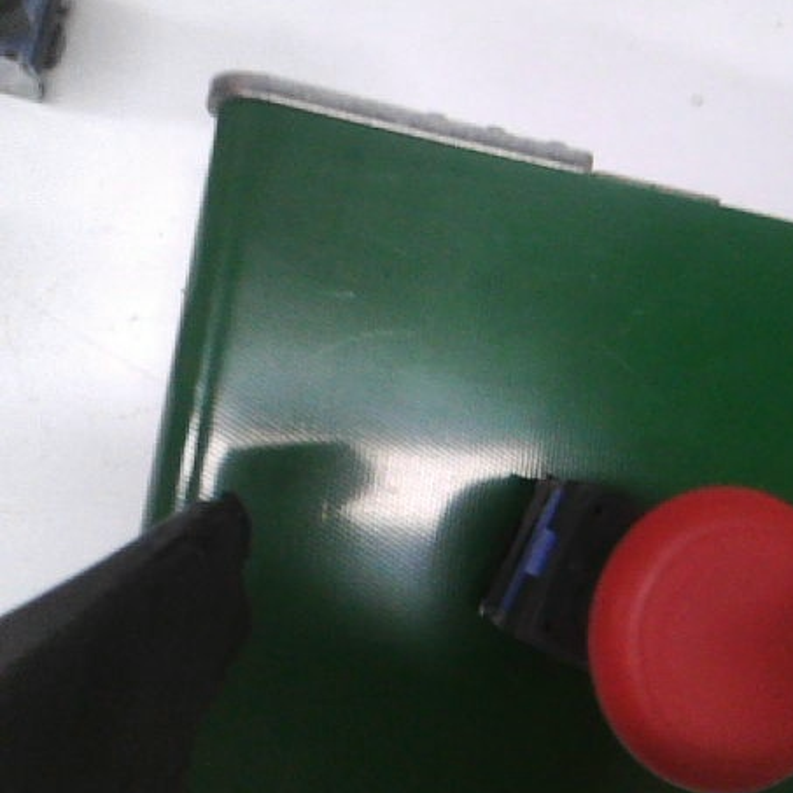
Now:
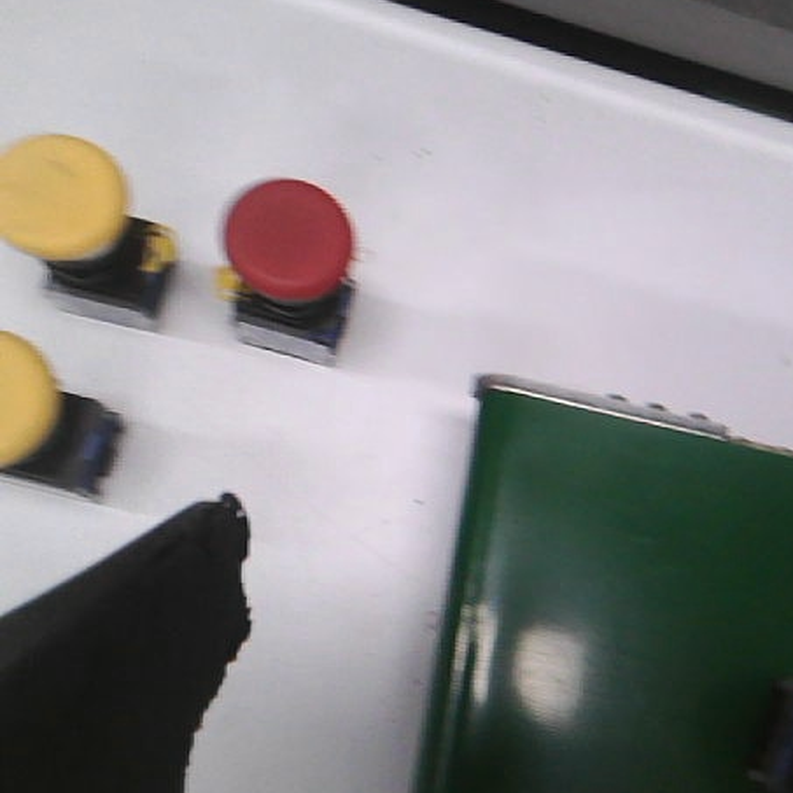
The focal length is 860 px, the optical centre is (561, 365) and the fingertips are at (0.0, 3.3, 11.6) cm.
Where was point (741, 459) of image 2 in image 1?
[602, 197]
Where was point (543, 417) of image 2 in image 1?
[311, 137]
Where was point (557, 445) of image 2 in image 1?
[330, 177]
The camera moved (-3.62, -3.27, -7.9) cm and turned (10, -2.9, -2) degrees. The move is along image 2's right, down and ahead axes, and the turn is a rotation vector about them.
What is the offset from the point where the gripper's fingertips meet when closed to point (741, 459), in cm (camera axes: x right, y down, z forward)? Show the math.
Match in image 1: (602, 197)
Lens distortion: small
Without the rotation = (602, 197) rotated by (-10, 2.9, 2) degrees = (648, 351)
Shift in y = 351 - 459 = -108 px
Pixels from centre = 351 - 365 = -14 px
Depth = (focal length × move down - pixels from centre × move ahead) / shift = (860 × (-3.27) - (-14) × (-7.9)) / (-108) = (-2812.2 - 110.6) / (-108) = -2922.8 / (-108) = 27.1 cm
Right of the camera = (x - centre x) × depth / focal length = (741 - 561) × 27.1 / 860 = 5.7 cm
Down from the camera = (y - centre y) × depth / focal length = (459 - 365) × 27.1 / 860 = 3.0 cm
From the fingertips = (right, down, depth) - fingertips = (5.7, 3.0, 27.1) - (0.0, 3.3, 11.6) = (5.7, -0.3, 15.5) cm
Would closing now pinch that exact spot? no
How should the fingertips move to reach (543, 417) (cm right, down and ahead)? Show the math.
Match in image 1: (311, 137)
Lens distortion: small
Without the rotation = (311, 137) rotated by (-10, 2.9, 2) degrees = (370, 287)
Shift in x = 370 - 543 = -173 px
Pixels from centre = 370 - 561 = -191 px
Depth = (focal length × move right - pixels from centre × move ahead) / shift = (860 × (-3.62) - (-191) × (-7.9)) / (-173) = (-3113.2 - 1508.9) / (-173) = -4622.1 / (-173) = 26.7 cm
Right of the camera = (x - centre x) × depth / focal length = (543 - 561) × 26.7 / 860 = -0.6 cm
Down from the camera = (y - centre y) × depth / focal length = (417 - 365) × 26.7 / 860 = 1.6 cm
From the fingertips = (right, down, depth) - fingertips = (-0.6, 1.6, 26.7) - (0.0, 3.3, 11.6) = (-0.6, -1.7, 15.1) cm
Would closing now pinch that exact spot? no
